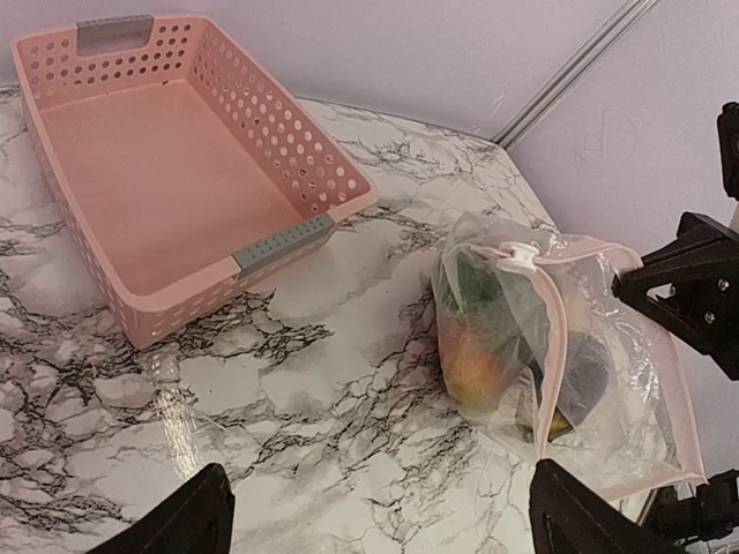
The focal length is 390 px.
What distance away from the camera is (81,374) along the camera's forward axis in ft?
0.628

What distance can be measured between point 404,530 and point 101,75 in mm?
485

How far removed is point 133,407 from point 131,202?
0.534ft

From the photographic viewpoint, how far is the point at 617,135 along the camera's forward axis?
0.610m

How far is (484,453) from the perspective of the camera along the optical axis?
1.069ft

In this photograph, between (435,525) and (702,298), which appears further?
(435,525)

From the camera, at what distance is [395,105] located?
1.917 ft

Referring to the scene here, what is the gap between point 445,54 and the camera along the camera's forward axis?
0.524 m

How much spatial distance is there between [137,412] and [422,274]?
29.8 cm

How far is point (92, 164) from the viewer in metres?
0.259

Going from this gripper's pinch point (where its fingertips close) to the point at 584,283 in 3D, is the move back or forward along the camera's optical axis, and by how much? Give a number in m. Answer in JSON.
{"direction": "forward", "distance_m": 0.084}

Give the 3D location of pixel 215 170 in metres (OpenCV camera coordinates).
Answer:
(-0.149, -0.106, 0.329)

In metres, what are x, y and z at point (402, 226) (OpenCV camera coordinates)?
(0.029, -0.065, 0.433)

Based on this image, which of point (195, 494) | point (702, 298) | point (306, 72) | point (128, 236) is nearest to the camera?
point (195, 494)

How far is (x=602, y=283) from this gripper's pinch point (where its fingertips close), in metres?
0.152

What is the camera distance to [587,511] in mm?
63

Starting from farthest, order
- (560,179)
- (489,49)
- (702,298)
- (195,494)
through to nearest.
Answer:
(560,179) > (489,49) > (702,298) > (195,494)

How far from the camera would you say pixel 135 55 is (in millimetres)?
293

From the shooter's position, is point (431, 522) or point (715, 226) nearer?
point (715, 226)

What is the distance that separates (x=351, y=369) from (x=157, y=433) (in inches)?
6.09

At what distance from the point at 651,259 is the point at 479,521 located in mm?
250

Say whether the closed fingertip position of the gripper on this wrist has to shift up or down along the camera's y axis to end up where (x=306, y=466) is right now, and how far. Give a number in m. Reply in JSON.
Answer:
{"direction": "down", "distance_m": 0.070}

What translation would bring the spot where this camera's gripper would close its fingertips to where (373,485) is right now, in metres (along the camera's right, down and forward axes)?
(-0.003, 0.093, 0.166)

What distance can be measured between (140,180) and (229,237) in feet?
0.312

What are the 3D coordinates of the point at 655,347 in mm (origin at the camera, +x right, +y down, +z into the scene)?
(157, 36, 179)

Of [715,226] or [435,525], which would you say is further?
[435,525]

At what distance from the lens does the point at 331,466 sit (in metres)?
0.251
